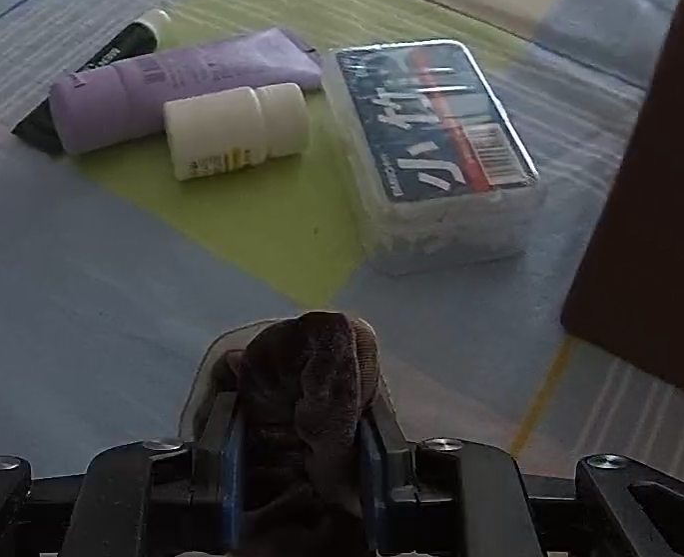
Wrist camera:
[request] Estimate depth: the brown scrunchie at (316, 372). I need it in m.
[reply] About 0.129 meters.
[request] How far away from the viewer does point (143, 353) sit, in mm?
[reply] I'd estimate 217 millimeters.
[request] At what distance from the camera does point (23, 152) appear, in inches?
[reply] 10.5 inches.
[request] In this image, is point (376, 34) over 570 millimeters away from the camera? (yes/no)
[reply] no
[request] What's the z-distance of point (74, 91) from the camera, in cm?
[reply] Maybe 24.7 centimeters.
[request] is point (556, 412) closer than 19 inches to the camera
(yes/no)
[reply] yes
